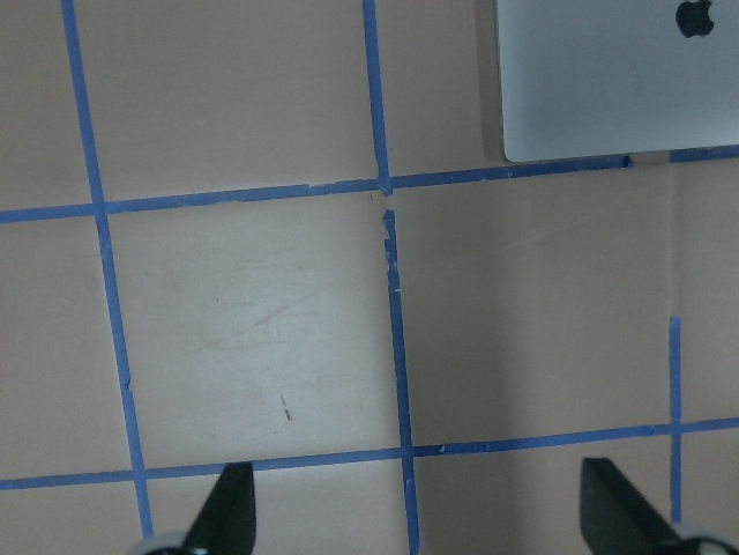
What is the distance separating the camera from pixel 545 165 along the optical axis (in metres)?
0.442

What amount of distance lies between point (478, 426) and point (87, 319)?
13.97 inches

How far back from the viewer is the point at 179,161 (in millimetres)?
440

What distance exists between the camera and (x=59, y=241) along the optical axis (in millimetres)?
450

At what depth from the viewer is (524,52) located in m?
0.421

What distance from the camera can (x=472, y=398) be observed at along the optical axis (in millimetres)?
475

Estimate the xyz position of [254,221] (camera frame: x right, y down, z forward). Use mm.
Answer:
(-99, -49, 449)

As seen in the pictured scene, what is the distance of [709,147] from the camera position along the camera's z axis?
1.440ft

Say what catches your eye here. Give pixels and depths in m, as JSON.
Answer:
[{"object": "notebook", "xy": [612, 81], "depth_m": 0.424}]

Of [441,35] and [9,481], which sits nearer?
[441,35]

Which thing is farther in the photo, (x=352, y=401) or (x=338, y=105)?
(x=352, y=401)

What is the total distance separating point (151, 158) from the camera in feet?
1.443

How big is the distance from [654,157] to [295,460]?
0.403 meters

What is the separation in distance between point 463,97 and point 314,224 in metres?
0.159

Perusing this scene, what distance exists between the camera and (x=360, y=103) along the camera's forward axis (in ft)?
1.421

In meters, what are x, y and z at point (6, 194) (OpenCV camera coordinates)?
(-0.305, -0.071, 0.444)

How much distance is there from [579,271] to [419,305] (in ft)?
0.455
